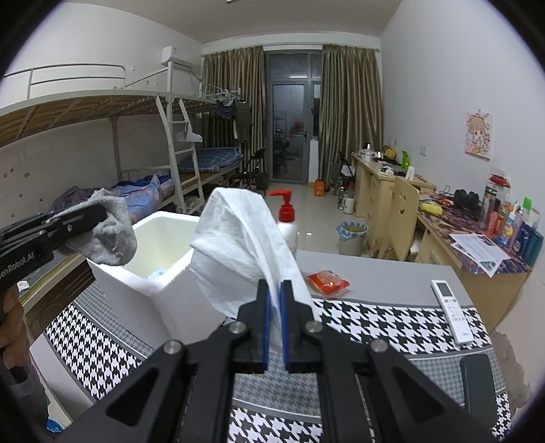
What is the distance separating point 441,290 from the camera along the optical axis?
13.21 inches

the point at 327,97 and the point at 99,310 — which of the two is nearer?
the point at 99,310

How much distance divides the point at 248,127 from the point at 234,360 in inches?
148.81

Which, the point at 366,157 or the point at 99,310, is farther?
the point at 366,157

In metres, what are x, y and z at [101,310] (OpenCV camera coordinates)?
(-0.357, 0.178, 0.303)

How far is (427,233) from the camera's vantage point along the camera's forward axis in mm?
746

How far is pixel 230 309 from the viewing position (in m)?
0.127

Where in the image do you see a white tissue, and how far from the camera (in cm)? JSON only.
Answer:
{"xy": [239, 238], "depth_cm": 12.5}

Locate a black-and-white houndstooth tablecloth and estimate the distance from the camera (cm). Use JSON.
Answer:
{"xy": [378, 324], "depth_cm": 30.5}

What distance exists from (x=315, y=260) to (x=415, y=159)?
6.891ft

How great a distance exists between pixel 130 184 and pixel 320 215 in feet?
7.412

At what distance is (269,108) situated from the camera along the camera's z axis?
135.60 inches

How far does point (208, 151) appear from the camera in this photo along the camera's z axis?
11.330 feet

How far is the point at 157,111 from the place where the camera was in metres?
2.297

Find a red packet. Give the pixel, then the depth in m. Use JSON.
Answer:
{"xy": [326, 281], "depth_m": 0.389}

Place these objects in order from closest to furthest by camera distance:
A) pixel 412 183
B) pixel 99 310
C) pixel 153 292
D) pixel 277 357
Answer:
1. pixel 153 292
2. pixel 277 357
3. pixel 99 310
4. pixel 412 183

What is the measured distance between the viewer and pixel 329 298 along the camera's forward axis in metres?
0.375

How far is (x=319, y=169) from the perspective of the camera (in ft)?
11.673

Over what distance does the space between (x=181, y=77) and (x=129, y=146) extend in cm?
164.6

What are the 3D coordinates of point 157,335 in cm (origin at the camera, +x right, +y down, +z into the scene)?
(-14.4, 14.0, 20.7)

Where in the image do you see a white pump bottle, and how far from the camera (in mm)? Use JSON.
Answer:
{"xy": [286, 217], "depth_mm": 346}

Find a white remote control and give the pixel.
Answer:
[450, 307]
